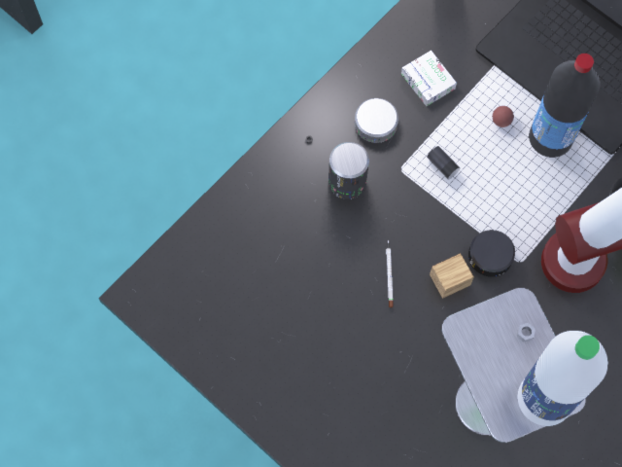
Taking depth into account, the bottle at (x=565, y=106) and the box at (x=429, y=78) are 0.33 meters apart.
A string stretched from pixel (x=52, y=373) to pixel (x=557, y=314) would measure 1.37 meters.
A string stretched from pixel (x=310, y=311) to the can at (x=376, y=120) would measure 0.40 meters.
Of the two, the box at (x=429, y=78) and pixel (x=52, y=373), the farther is pixel (x=52, y=373).
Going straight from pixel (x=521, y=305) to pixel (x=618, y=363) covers 0.38 meters.
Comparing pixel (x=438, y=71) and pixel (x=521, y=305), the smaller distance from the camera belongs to pixel (x=521, y=305).
